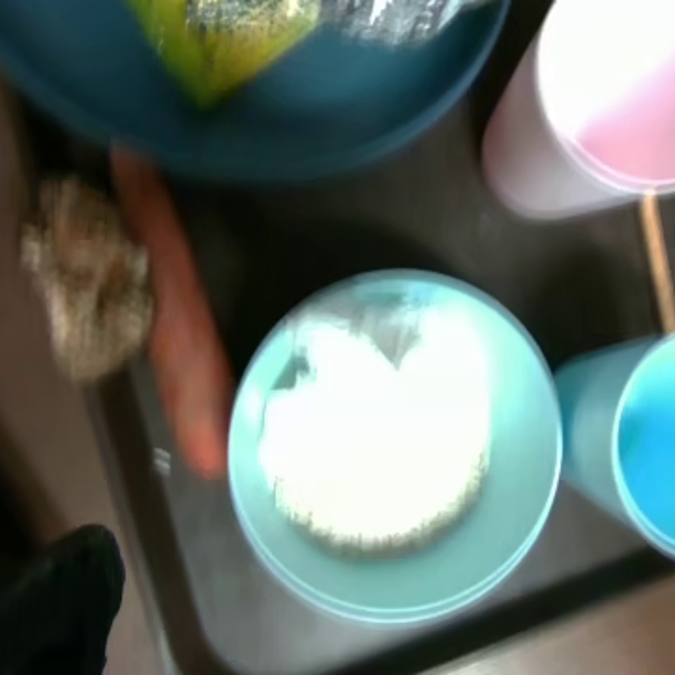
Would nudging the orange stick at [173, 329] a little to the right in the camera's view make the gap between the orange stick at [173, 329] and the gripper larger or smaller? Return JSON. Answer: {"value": "smaller"}
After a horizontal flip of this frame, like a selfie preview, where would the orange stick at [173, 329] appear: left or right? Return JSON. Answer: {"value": "right"}
